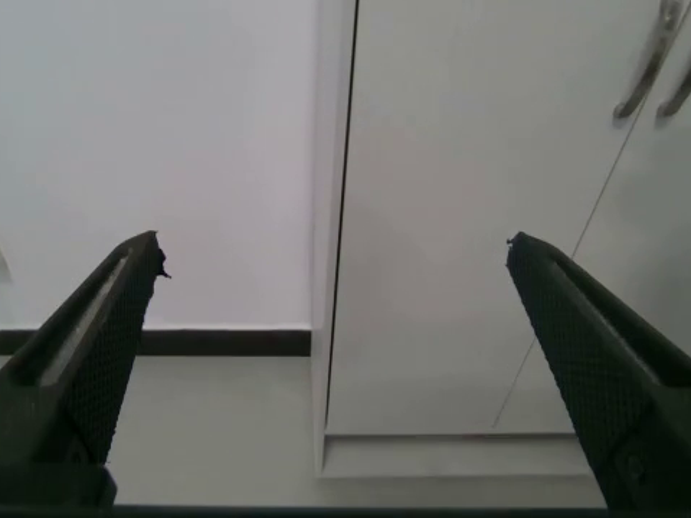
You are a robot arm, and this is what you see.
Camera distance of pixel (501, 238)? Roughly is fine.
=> 43 centimetres
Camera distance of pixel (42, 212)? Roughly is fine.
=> 62 centimetres
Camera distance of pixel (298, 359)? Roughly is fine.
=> 83 centimetres
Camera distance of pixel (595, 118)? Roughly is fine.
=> 37 centimetres
